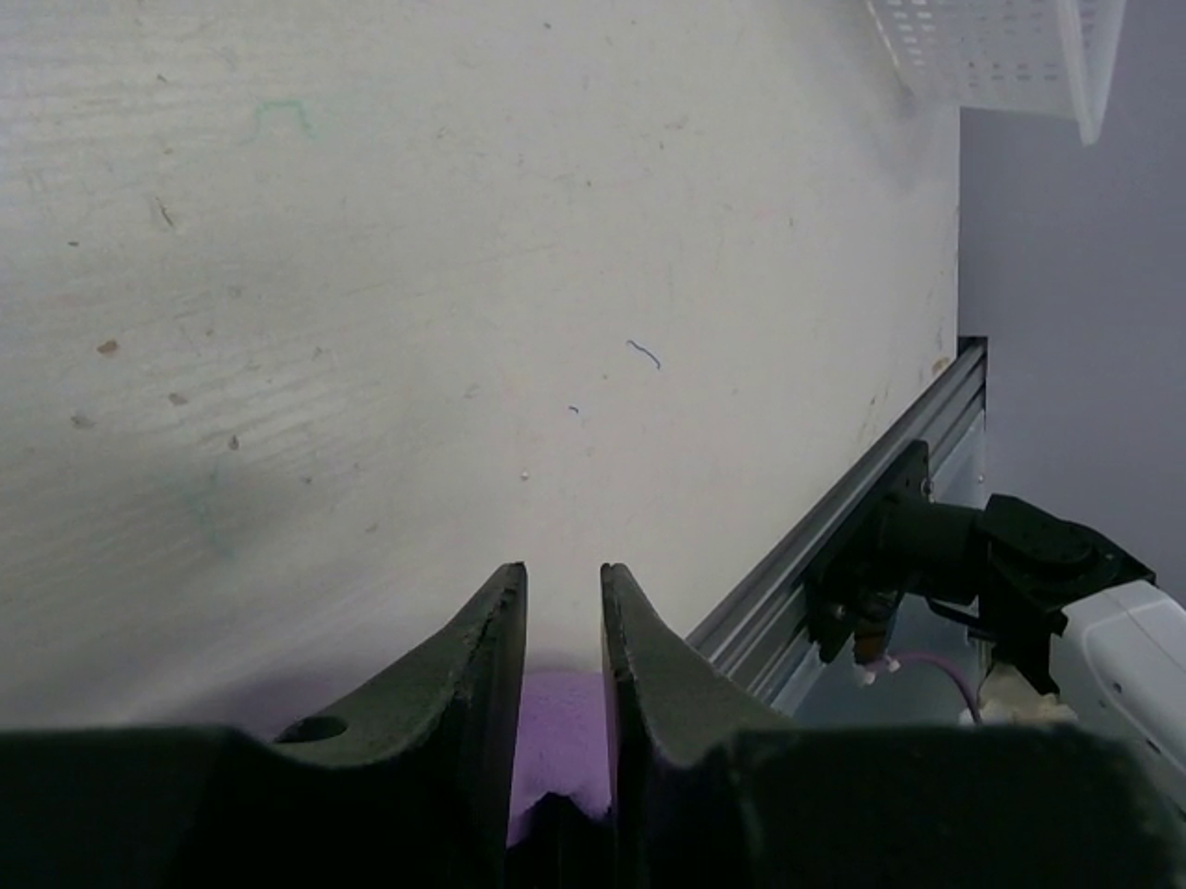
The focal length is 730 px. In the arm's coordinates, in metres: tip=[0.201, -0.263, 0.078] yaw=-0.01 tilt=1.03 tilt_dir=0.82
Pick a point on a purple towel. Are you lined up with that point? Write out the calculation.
Purple towel: pixel (562, 749)
Where the gripper would land if lowered vertically: (371, 513)
Gap right in the picture ≈ 0.046 m
Gap up in the picture ≈ -0.080 m
Picture right, in the arm's axes = (cos(yaw), sin(yaw)) = (cos(-0.01), sin(-0.01)) = (1.000, -0.010)
Picture up, in the arm's axes = (-sin(yaw), cos(yaw)) = (0.010, 1.000)
Move = gap right × picture right + gap up × picture up = 0.046 × (1.000, -0.010) + (-0.080) × (0.010, 1.000) = (0.045, -0.080) m
New position = tip + move = (0.201, -0.263) + (0.045, -0.080) = (0.246, -0.343) m
Length of the move = √(0.045² + (-0.080)²) = 0.092 m
Lined up (within 0.02 m)? 0.092 ≥ 0.02, so no
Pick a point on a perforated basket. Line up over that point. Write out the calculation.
Perforated basket: pixel (1040, 56)
Where the gripper would land if lowered vertically: (371, 513)
Gap right in the picture ≈ 0.335 m
Gap up in the picture ≈ 0.189 m
Picture right, in the arm's axes = (cos(yaw), sin(yaw)) = (cos(-0.01), sin(-0.01)) = (1.000, -0.010)
Picture up, in the arm's axes = (-sin(yaw), cos(yaw)) = (0.010, 1.000)
Move = gap right × picture right + gap up × picture up = 0.335 × (1.000, -0.010) + 0.189 × (0.010, 1.000) = (0.337, 0.186) m
New position = tip + move = (0.201, -0.263) + (0.337, 0.186) = (0.538, -0.077) m
Length of the move = √(0.337² + 0.186²) = 0.385 m
Lined up before the move (within 0.02 m)? 0.385 ≥ 0.02, so no
